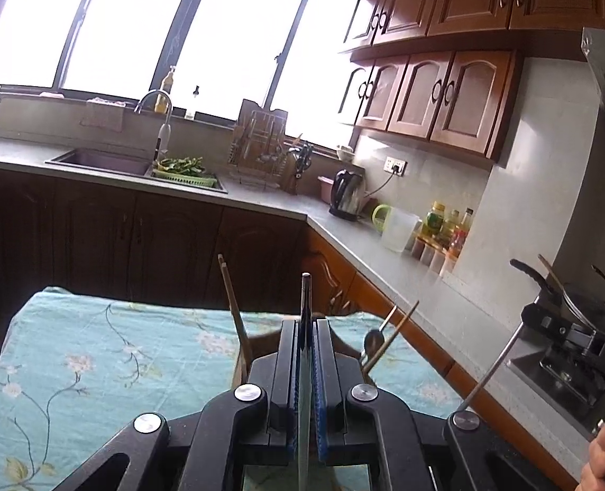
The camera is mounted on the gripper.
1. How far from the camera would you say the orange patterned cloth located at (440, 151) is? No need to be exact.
No orange patterned cloth in this image.
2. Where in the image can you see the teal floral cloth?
(90, 361)
